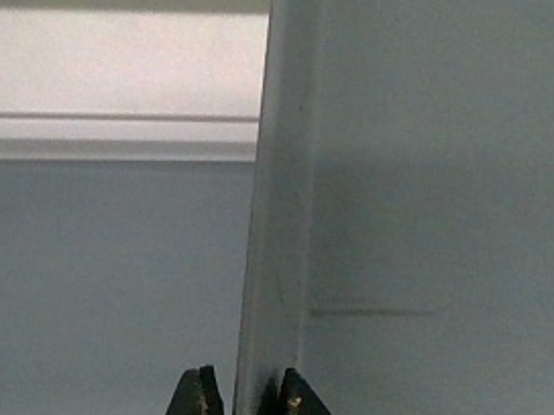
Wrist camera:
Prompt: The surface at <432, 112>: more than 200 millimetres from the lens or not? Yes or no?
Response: No

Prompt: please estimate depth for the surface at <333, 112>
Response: 117 millimetres

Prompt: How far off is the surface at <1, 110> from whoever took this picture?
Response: 856 millimetres

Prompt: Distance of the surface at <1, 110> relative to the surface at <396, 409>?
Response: 820 millimetres

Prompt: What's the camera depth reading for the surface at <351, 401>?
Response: 107 millimetres

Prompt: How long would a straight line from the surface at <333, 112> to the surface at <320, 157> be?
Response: 7 millimetres

